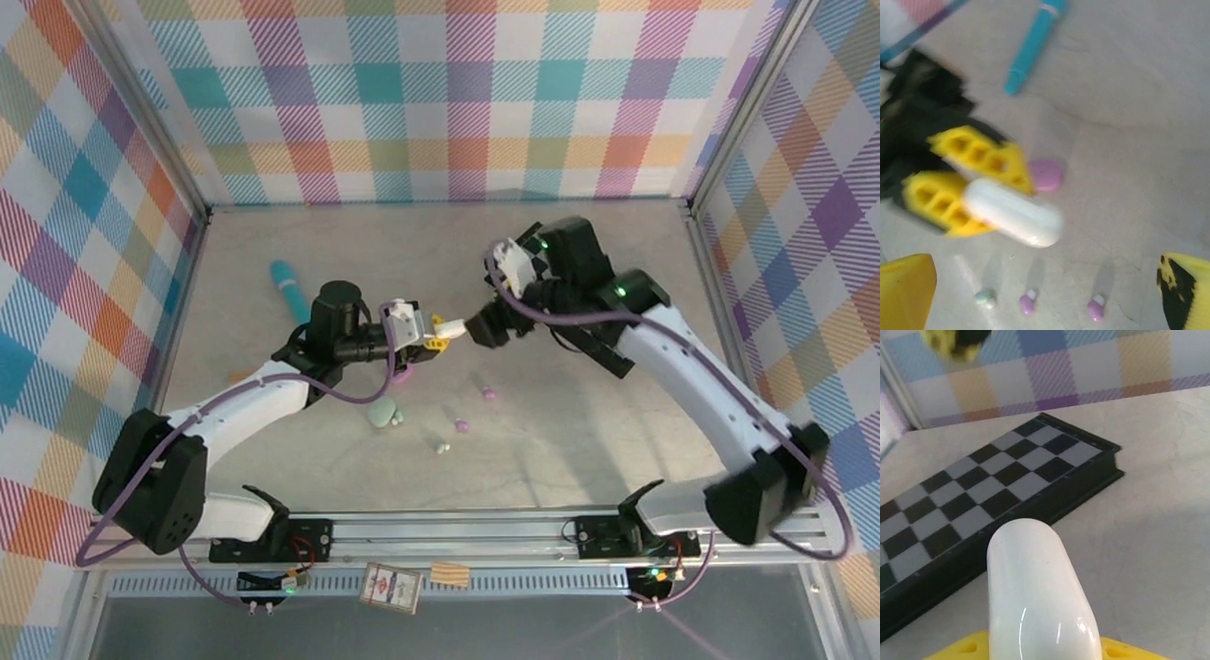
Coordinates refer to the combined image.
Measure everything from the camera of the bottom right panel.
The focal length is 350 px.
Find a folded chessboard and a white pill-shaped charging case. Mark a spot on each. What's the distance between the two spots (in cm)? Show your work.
Folded chessboard: at (970, 520), depth ≈ 40.0 cm
White pill-shaped charging case: at (1040, 622), depth ≈ 6.1 cm
Offset across the image ≈ 8.7 cm
Depth offset = 40.0 - 6.1 = 33.9 cm
Straight-line distance = √(offset across the image² + depth offset²) = √(8.7² + 33.9²) = 35.0 cm
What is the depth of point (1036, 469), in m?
0.439
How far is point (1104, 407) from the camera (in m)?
0.596
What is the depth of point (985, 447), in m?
0.515
